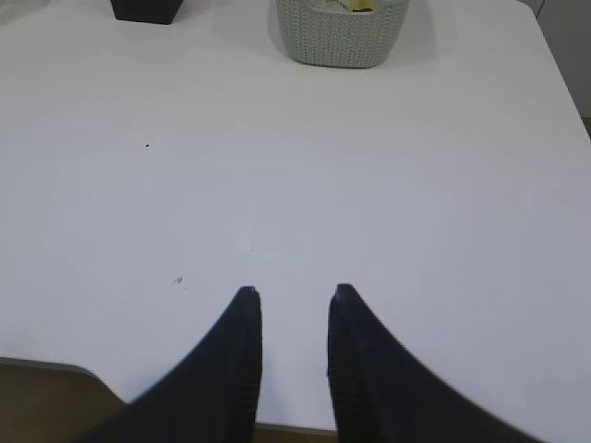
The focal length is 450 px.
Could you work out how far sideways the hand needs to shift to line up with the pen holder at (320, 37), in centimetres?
4.0cm right, more or less.
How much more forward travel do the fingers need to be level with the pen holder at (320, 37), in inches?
I'd say 17.3in.
